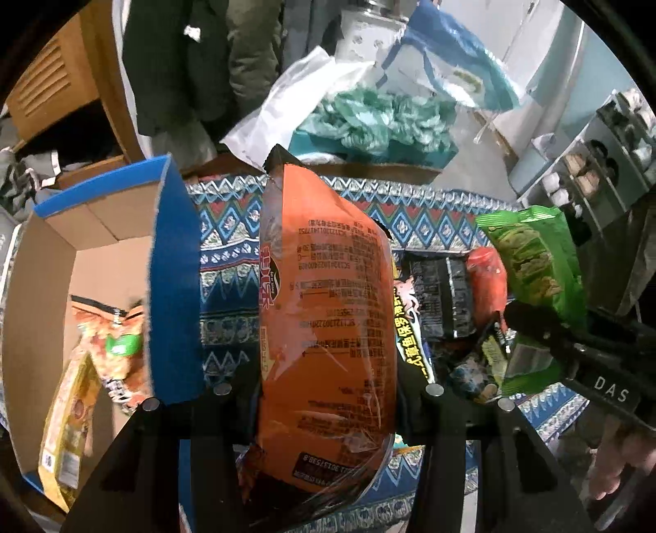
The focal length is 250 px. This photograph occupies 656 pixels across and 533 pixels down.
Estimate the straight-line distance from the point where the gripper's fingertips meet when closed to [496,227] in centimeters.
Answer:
13.4

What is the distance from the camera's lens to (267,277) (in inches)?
3.39

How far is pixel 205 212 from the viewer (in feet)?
0.869

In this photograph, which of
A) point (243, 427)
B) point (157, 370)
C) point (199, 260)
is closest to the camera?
point (243, 427)

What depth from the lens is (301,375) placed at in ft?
0.245

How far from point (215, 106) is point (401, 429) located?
0.524 m

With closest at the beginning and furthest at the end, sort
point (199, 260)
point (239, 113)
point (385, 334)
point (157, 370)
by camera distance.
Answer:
1. point (385, 334)
2. point (157, 370)
3. point (199, 260)
4. point (239, 113)

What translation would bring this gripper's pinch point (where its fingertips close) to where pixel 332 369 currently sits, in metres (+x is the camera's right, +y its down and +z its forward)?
(0.002, -0.005, -0.055)

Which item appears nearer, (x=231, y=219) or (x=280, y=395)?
(x=280, y=395)

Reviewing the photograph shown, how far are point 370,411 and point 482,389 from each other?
0.731 feet

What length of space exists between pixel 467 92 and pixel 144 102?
0.565m

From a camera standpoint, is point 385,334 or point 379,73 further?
point 379,73

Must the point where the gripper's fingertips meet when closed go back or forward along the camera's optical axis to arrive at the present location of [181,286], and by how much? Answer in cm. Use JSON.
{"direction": "forward", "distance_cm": 5.0}

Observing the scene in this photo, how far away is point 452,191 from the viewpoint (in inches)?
12.90

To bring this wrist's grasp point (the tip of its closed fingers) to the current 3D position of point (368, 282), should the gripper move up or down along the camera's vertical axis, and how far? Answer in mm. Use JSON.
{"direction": "up", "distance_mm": 33}

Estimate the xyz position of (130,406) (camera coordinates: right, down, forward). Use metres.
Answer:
(-0.130, 0.086, 0.111)

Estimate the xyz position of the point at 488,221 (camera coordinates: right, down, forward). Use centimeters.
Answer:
(11.3, -3.8, 14.7)

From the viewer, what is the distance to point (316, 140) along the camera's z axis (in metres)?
0.352

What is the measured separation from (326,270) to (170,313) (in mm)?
129

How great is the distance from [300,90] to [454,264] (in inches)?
13.92

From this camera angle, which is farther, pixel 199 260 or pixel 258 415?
pixel 199 260

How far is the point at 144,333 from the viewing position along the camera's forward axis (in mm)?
110

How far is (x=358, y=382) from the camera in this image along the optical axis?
0.249ft

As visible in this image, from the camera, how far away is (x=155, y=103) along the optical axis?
0.957 feet

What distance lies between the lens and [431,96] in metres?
0.317

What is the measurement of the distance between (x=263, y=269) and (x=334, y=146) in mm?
346

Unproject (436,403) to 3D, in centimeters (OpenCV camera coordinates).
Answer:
(3.5, 4.1, 6.8)
